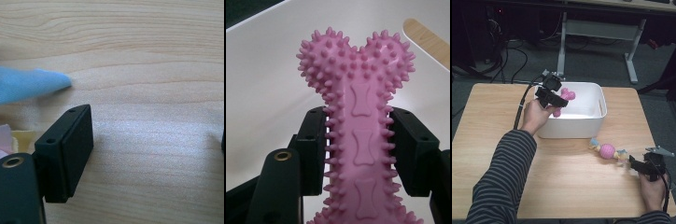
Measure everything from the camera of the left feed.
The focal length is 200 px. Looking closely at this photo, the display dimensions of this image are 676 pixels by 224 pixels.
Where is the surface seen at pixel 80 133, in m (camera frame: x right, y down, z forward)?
(-0.011, 0.008, 0.078)

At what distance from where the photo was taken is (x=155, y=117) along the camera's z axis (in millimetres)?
110

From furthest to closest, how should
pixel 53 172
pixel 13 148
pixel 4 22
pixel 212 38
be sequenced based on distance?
pixel 4 22 → pixel 212 38 → pixel 13 148 → pixel 53 172

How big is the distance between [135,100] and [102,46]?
49mm

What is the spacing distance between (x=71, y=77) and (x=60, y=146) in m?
0.073

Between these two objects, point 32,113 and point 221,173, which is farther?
point 32,113

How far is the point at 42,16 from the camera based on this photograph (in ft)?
0.527

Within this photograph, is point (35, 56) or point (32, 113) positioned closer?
point (32, 113)

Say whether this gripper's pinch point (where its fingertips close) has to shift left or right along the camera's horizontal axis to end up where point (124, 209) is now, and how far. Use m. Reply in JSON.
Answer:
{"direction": "left", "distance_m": 0.019}

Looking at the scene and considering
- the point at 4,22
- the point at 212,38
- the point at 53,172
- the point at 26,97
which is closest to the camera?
the point at 53,172

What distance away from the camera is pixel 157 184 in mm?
93

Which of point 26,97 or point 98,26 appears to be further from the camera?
point 98,26

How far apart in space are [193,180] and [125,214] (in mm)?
35

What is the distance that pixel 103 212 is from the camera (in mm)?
91

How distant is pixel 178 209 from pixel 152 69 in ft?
0.263

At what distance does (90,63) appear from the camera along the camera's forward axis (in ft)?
0.436

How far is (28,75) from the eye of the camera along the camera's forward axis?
0.355ft

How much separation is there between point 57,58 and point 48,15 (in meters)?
0.046

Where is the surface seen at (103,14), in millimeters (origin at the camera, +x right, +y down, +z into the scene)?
(-5, -74, 155)

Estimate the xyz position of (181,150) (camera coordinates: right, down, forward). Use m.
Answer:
(0.035, 0.020, 0.099)

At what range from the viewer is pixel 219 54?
0.408ft

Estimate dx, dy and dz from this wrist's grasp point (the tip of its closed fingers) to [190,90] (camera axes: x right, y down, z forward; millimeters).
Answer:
(21, -19, 5)

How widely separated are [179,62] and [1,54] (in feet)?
0.386

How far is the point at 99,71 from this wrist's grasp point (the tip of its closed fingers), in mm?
49

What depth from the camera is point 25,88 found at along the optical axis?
10.6 cm

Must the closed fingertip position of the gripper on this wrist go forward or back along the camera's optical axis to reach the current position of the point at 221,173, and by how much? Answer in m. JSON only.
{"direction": "back", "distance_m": 0.019}

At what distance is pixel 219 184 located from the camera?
3.50 inches
